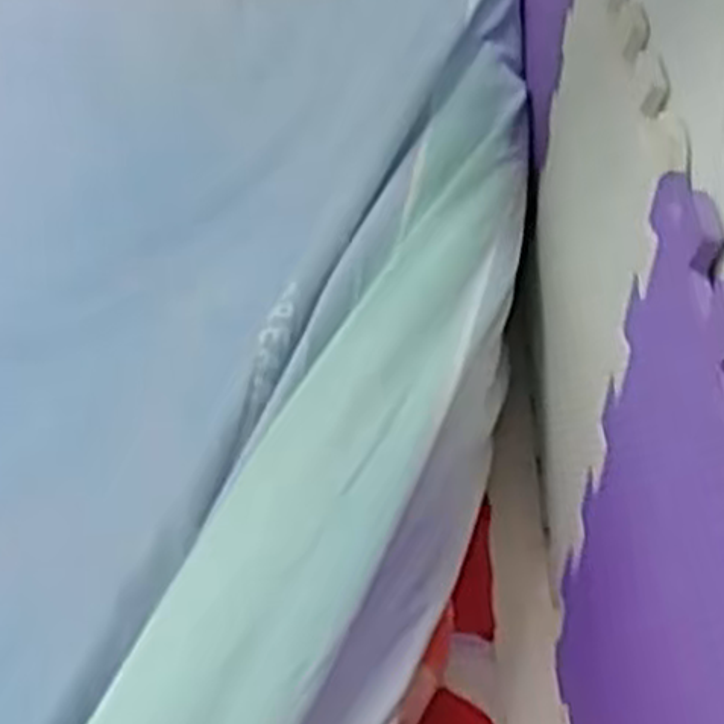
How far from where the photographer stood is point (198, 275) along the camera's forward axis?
2.703 ft

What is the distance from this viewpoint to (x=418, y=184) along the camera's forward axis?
0.77 metres

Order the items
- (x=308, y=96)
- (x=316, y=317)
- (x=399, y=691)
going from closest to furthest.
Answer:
(x=399, y=691) < (x=316, y=317) < (x=308, y=96)

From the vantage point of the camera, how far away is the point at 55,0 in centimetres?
103.1

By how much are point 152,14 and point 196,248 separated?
0.32 metres

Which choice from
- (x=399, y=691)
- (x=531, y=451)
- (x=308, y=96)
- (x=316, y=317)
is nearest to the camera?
(x=399, y=691)

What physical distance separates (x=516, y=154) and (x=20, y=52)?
0.48m

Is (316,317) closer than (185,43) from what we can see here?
Yes

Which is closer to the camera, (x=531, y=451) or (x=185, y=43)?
(x=531, y=451)

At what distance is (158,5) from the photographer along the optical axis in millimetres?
1040

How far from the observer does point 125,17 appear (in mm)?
1052

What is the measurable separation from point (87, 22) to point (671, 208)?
714 millimetres

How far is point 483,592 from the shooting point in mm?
673

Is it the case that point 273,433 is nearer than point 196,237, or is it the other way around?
point 273,433

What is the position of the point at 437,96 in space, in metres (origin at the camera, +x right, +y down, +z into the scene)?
(0.055, -0.195, 0.877)

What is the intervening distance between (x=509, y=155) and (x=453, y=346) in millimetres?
214

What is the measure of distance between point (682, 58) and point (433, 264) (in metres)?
0.22

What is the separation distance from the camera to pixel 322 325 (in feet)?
2.20

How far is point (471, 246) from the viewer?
0.72 metres

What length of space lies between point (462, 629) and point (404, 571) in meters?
0.13

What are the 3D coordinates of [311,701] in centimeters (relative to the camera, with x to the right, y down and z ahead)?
(-1.8, 12.5, 47.1)

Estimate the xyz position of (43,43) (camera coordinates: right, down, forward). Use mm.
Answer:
(-273, -274, 1046)

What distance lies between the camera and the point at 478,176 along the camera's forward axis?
0.78 meters
